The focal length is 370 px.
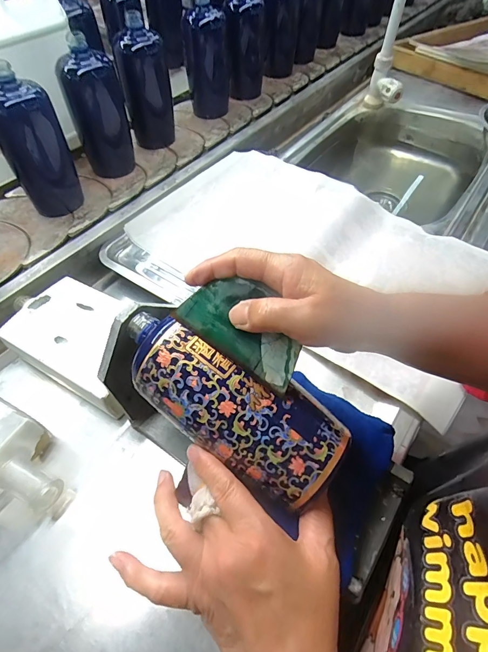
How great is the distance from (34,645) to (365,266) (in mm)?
515

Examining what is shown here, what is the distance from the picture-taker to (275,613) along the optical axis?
0.670 feet

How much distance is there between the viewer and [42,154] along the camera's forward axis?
20.34 inches

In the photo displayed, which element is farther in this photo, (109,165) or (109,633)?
(109,165)

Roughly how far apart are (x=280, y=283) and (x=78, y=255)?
382 millimetres

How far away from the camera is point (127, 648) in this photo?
0.888ft

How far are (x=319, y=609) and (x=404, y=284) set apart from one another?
39.3 centimetres

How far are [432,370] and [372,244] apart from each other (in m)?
0.28

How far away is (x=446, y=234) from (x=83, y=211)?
54.4 centimetres

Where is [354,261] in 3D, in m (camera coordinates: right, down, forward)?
(0.154, -0.089, 0.511)

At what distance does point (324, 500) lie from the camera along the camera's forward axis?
0.25 m

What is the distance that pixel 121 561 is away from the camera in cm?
23.3

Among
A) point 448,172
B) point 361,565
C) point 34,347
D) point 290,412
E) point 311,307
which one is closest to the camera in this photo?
point 311,307

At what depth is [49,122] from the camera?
50.3 centimetres

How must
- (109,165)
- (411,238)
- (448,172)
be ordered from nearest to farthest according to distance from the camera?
(411,238) → (109,165) → (448,172)

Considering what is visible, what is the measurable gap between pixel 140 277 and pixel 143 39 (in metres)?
0.40

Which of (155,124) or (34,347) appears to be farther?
(155,124)

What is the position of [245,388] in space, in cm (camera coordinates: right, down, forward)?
(0.1, 4.3, 25.2)

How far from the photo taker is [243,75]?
2.653 ft

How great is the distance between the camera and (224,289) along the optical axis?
0.26 metres

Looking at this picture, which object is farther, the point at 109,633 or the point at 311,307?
the point at 109,633

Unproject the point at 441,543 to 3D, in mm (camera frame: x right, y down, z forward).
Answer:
(118, 130, 218)

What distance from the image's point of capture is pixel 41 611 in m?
0.28
